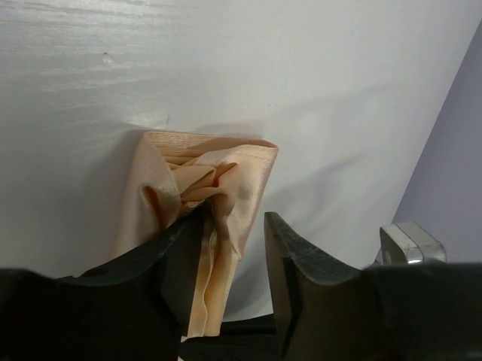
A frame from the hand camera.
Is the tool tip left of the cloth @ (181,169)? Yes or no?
no
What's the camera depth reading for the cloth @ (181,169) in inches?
5.0 in
